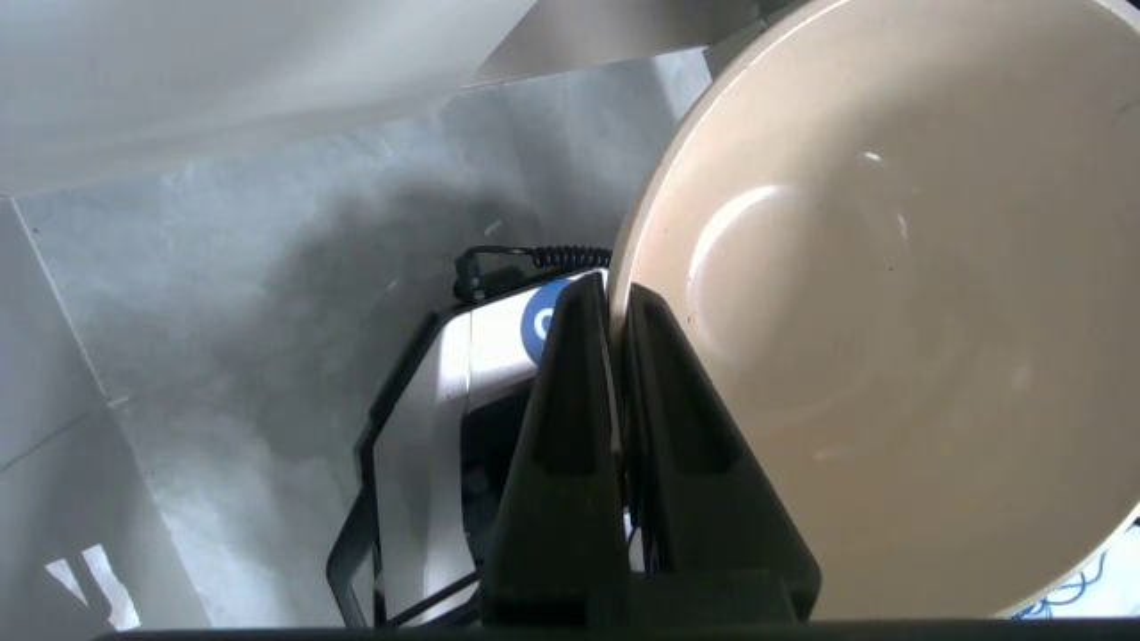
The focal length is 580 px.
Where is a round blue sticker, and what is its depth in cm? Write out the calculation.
Location: (531, 326)
Opposite edges: (525, 350), (552, 282)
Apparent size = sqrt((552 - 525)**2 + (350 - 282)**2) = 73 px
Actual size ~ 7.6 cm
Depth = focal length * actual size / apparent size = 580 * 7.6 / 73 = 60.4 cm
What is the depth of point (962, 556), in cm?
15.0
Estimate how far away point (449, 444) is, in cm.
59.4
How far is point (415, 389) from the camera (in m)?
0.574
